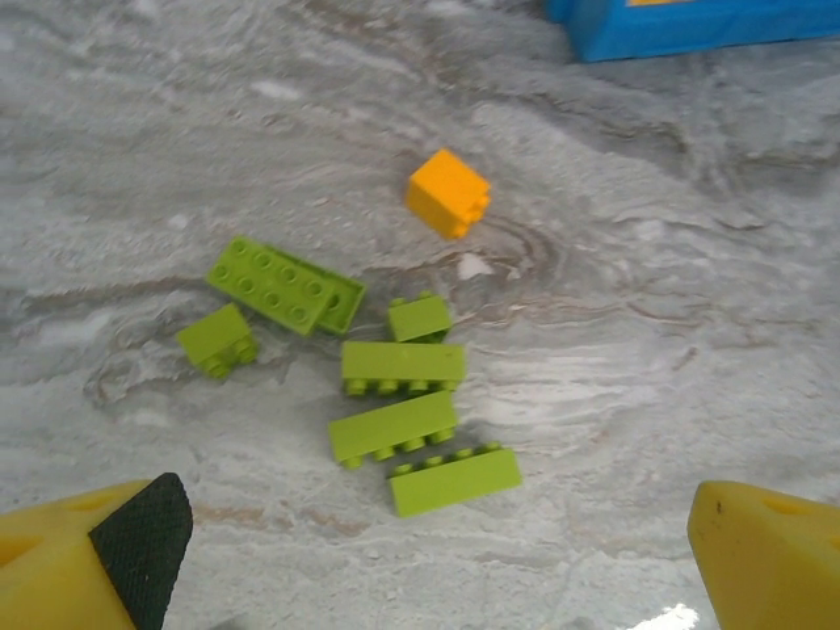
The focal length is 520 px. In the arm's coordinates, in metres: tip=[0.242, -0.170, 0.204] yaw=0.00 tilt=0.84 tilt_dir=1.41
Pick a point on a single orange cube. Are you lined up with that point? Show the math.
Single orange cube: at (448, 193)
Spot straight below the gripper: (372, 515)
Offset right in the picture ~ 0.036 m
Offset up in the picture ~ 0.177 m
Picture right, in the arm's axes = (cos(yaw), sin(yaw)) = (cos(0.00), sin(0.00)) = (1.000, 0.000)
Picture up, in the arm's axes = (-sin(yaw), cos(yaw)) = (0.000, 1.000)
Move = offset right * picture right + offset up * picture up = 0.036 * (1.000, 0.000) + 0.177 * (0.000, 1.000) = (0.036, 0.177) m
Target = tip + move = (0.242, -0.170) + (0.036, 0.177) = (0.278, 0.007) m
Distance to move = sqrt(0.036**2 + 0.177**2) = 0.181 m
Lined up (within 0.02 m)? 0.181 >= 0.02, so no
